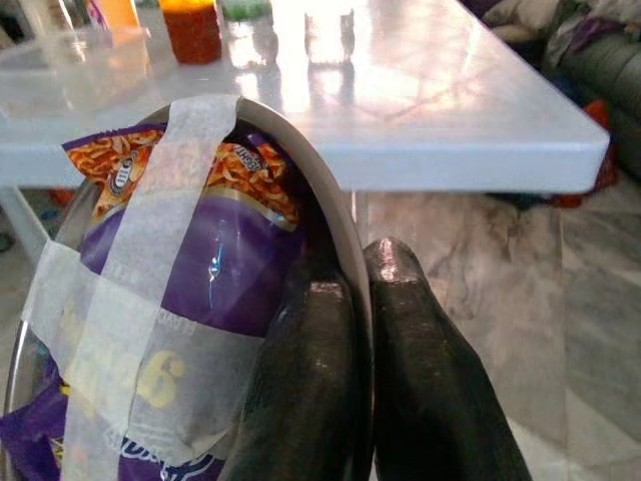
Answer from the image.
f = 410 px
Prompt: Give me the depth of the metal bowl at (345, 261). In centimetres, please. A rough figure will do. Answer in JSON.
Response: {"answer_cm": 8}

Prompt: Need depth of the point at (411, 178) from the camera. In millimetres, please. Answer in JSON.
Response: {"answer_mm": 306}

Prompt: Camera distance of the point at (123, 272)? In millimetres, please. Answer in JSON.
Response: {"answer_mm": 102}

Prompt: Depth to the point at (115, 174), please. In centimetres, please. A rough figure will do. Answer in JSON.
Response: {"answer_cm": 13}

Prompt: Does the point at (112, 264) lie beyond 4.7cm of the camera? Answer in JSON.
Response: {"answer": true}

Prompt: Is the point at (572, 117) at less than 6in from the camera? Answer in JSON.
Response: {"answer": false}

